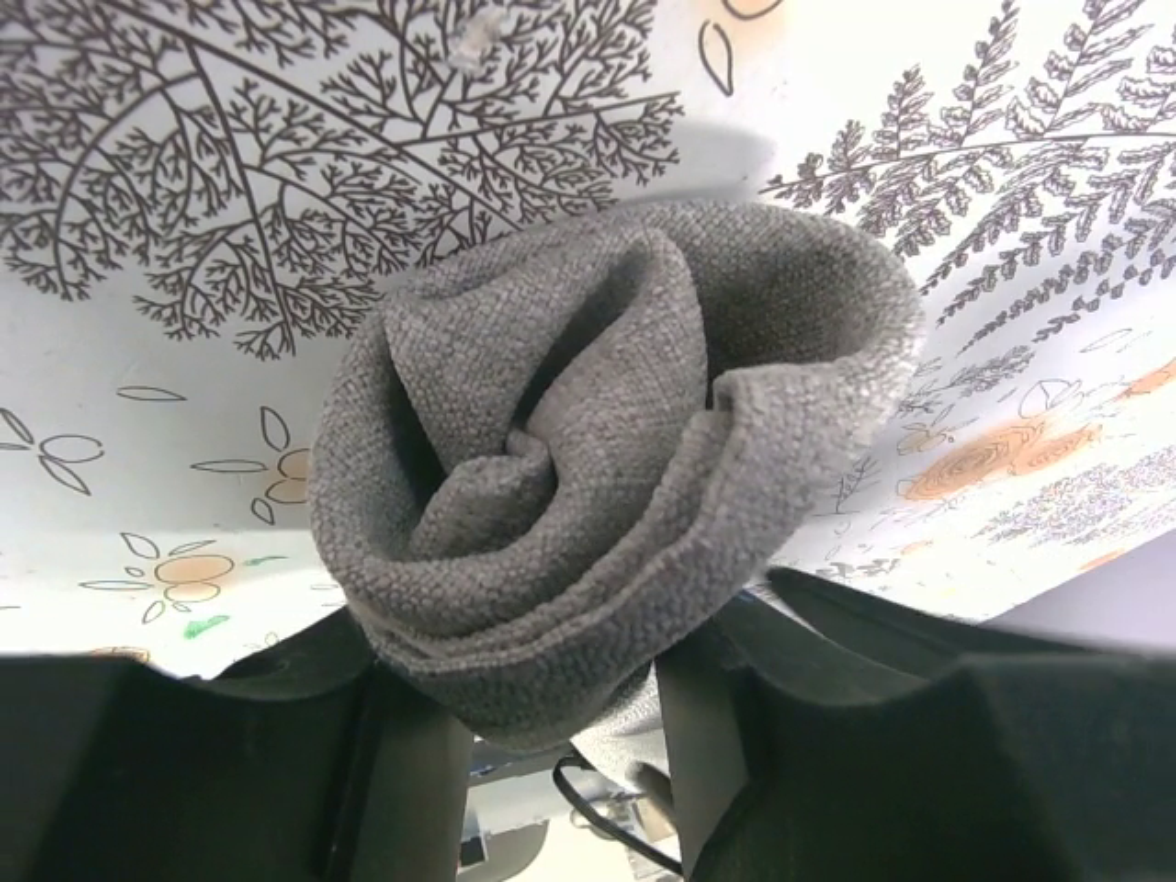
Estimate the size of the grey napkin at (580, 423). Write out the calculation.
Real size ~ 7.1 cm
Edge pixels: (377, 650), (774, 208)
Apparent size = sqrt((774 - 377)**2 + (650 - 208)**2) = 594 px
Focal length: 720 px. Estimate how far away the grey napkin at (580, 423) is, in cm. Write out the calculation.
Depth = focal length * real size / apparent size = 720 * 7.1 / 594 = 8.6 cm
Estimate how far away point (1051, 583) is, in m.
0.51
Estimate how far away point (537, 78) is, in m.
0.07
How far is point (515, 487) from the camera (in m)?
0.08
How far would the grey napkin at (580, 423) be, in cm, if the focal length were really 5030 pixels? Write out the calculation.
Depth = focal length * real size / apparent size = 5030 * 7.1 / 594 = 60.1 cm
